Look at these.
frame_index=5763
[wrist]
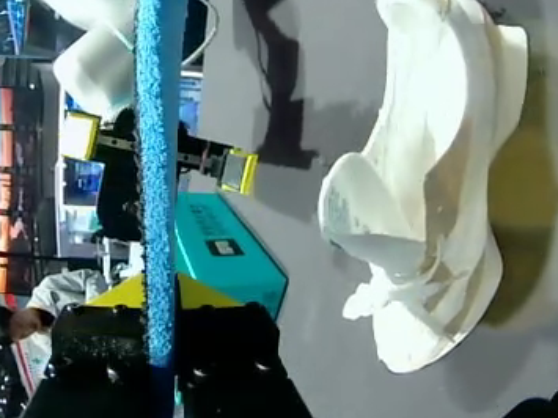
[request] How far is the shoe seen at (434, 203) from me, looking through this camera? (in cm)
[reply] 17.0 cm
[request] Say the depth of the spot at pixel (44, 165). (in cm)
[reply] 465.3 cm
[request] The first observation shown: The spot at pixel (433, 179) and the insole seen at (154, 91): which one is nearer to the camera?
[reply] the insole seen at (154, 91)
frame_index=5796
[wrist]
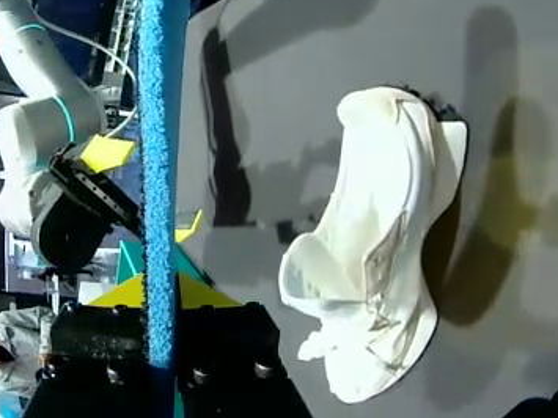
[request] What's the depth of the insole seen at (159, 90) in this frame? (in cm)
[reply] 6.0 cm
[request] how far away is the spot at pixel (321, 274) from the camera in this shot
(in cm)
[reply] 24.5 cm
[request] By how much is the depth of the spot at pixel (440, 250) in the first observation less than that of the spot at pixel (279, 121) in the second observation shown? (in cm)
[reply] 31.6 cm
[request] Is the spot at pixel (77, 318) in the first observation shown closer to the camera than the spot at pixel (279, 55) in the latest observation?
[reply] yes
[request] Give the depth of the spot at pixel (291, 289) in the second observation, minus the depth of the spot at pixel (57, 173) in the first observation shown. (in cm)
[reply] -456.0 cm
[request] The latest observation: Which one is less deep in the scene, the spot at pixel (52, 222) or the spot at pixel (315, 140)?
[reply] the spot at pixel (52, 222)
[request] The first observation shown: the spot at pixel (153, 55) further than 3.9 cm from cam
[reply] yes
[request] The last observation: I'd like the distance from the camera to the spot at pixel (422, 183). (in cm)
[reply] 22.8 cm
